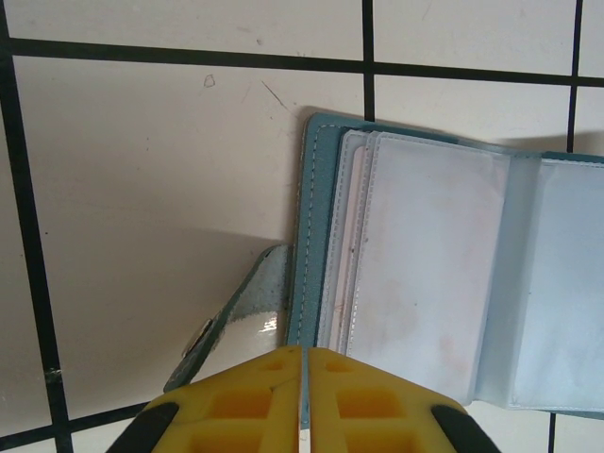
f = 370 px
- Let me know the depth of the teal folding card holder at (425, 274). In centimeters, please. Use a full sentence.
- In this image, the depth of the teal folding card holder at (425, 274) is roughly 13.3 cm.
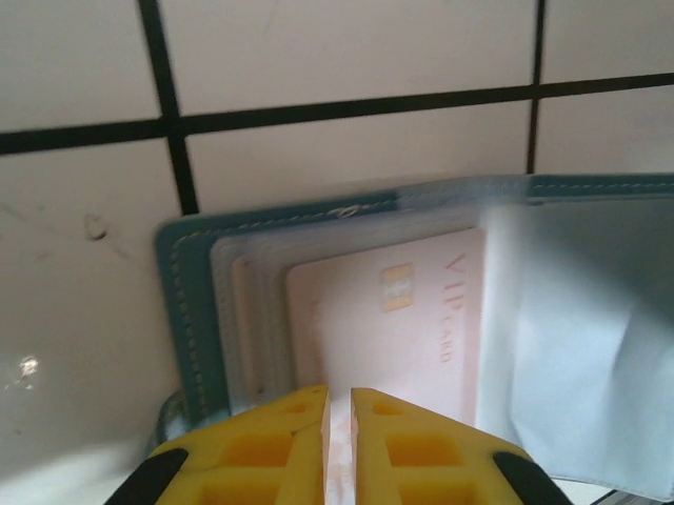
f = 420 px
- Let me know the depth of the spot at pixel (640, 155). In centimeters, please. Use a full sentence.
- In this image, the depth of the spot at pixel (640, 155) is roughly 14.8 cm.
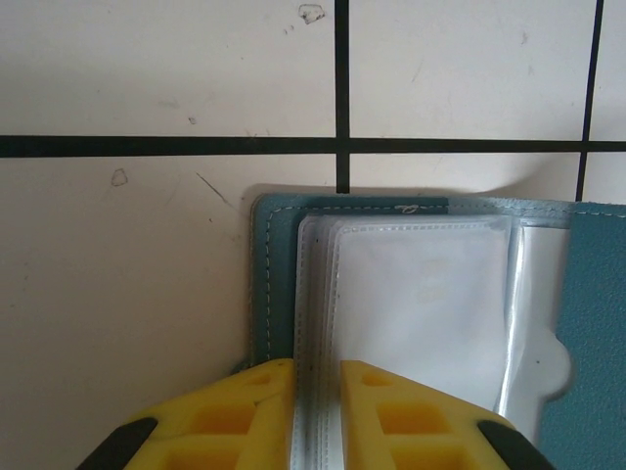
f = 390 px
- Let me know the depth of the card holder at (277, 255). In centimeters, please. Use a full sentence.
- In this image, the depth of the card holder at (277, 255) is roughly 9.2 cm.
